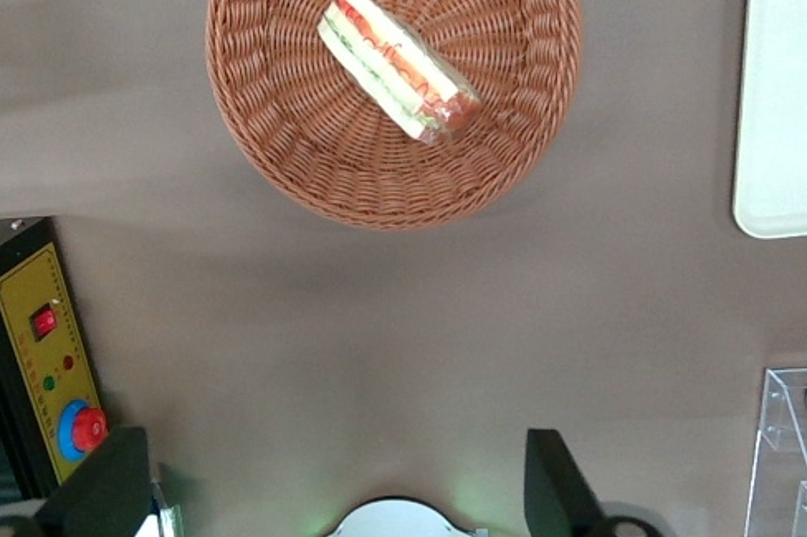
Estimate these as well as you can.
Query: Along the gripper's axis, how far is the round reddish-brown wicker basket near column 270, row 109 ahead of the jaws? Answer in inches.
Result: Approx. 16.2 inches.
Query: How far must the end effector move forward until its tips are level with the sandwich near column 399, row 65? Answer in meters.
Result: Roughly 0.320 meters.
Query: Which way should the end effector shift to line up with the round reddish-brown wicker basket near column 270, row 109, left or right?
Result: Left, I think.
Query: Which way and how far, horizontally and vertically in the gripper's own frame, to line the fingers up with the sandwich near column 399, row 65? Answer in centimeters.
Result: Go 2.1 centimeters right and 12.2 centimeters up.
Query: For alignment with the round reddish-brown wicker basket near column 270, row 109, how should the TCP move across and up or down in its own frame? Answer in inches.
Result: Go 3.5 inches left and 3.6 inches up.
